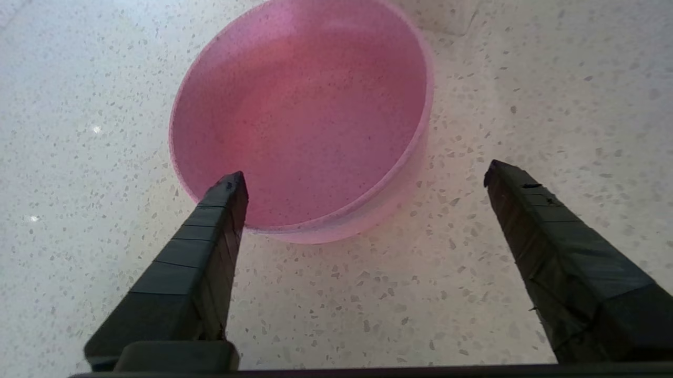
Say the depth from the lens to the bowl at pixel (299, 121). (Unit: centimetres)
19.5

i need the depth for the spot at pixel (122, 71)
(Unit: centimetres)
26.8

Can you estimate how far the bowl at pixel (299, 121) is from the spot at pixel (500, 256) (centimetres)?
12.5

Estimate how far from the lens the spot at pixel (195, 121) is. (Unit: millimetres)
176

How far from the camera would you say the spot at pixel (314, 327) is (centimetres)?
15.8

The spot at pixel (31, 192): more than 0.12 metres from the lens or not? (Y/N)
Y

